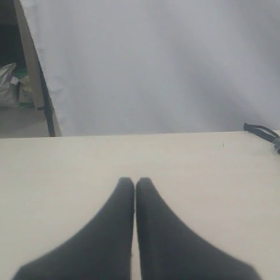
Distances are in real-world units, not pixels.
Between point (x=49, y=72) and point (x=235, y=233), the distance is 74.9 centimeters.
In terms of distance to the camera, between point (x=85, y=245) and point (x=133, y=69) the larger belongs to point (x=133, y=69).
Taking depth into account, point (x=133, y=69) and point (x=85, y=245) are 89.0 centimeters apart.
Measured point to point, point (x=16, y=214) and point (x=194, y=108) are 67.7 centimeters apart.
